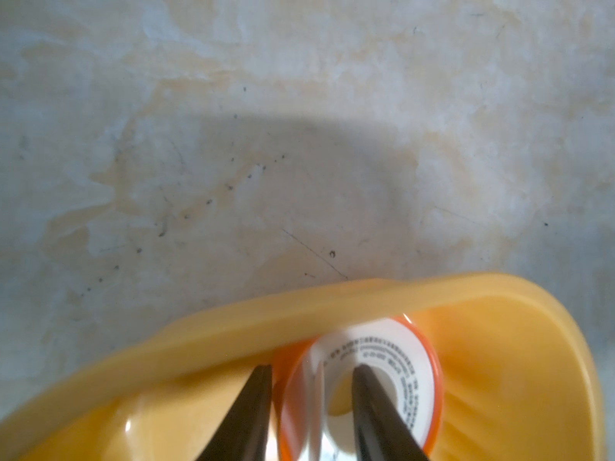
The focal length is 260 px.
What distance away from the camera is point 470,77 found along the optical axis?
0.147 m

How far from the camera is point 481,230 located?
0.148m

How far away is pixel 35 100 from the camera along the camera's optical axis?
0.093 meters

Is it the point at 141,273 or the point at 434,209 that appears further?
the point at 434,209

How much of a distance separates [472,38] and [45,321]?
0.239m

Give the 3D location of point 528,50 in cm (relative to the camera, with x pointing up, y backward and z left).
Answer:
(10.8, -16.1, -14.2)

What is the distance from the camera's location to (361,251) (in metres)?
0.127

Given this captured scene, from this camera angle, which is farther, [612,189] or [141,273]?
[612,189]

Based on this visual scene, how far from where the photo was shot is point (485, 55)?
15.1 cm

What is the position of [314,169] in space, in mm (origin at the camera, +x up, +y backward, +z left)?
(27, -121, -3)

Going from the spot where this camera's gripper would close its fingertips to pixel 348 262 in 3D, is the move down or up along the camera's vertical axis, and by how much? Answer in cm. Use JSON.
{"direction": "up", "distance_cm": 3.6}

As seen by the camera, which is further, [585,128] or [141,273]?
[585,128]

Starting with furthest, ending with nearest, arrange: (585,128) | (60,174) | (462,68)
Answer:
(585,128), (462,68), (60,174)

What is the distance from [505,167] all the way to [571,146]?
6.6 cm

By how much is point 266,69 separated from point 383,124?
6.2cm

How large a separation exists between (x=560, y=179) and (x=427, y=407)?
0.174 m

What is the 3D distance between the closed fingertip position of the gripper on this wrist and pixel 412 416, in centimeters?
3.9

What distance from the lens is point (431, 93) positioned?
0.139 m

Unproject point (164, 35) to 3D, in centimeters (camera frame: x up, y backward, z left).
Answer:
(7.2, -10.4, 5.6)

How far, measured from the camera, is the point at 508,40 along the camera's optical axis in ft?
0.512

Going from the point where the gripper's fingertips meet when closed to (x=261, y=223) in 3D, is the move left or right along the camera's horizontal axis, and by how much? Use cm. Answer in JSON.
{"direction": "left", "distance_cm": 2.3}

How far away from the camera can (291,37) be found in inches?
4.66

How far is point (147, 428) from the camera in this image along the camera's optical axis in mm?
95

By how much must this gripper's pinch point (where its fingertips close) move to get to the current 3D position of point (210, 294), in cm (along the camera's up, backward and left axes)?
(2.6, -1.3, 4.4)

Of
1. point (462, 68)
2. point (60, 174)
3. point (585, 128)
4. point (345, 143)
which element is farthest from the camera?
point (585, 128)

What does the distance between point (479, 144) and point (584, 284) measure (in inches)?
5.04

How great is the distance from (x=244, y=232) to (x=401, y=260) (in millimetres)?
80
